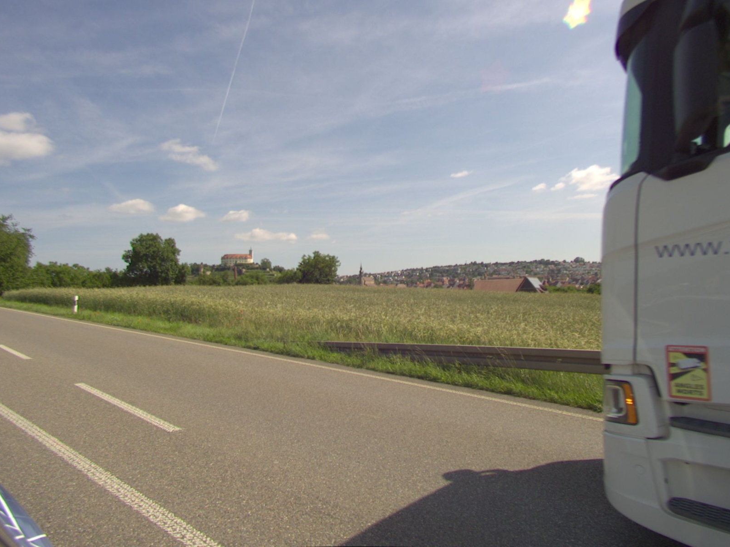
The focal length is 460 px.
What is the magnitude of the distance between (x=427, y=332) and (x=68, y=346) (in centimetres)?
903

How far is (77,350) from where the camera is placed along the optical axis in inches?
411

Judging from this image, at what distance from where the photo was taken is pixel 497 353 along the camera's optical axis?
11278 mm

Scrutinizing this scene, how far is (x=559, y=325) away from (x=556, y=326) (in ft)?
3.37

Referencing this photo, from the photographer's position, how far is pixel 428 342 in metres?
11.6

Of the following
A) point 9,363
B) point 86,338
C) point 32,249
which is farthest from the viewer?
point 32,249

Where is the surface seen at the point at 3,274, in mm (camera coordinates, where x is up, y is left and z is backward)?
(-154, 46222, -57886)

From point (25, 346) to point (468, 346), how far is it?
35.4ft

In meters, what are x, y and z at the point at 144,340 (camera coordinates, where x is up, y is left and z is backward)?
(-1.80, 6.09, -12.53)

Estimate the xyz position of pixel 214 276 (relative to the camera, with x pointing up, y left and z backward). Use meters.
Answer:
(-0.55, 26.25, -79.03)

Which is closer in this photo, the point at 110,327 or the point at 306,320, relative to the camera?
the point at 306,320

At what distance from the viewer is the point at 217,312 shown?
56.9ft

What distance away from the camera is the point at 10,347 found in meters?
10.9

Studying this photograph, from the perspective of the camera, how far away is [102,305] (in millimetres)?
24661

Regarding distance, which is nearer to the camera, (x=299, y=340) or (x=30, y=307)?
(x=299, y=340)

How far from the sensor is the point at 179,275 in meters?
71.0

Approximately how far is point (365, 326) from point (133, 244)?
68041 mm

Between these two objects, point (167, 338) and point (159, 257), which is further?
point (159, 257)

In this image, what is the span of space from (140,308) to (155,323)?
3.99 meters

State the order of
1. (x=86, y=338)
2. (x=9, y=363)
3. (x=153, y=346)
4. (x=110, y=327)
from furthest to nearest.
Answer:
(x=110, y=327) → (x=86, y=338) → (x=153, y=346) → (x=9, y=363)

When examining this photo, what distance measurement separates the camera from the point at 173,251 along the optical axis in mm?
72065

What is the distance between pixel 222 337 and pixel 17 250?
215 ft

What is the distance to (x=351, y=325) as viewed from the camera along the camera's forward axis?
44.2 ft
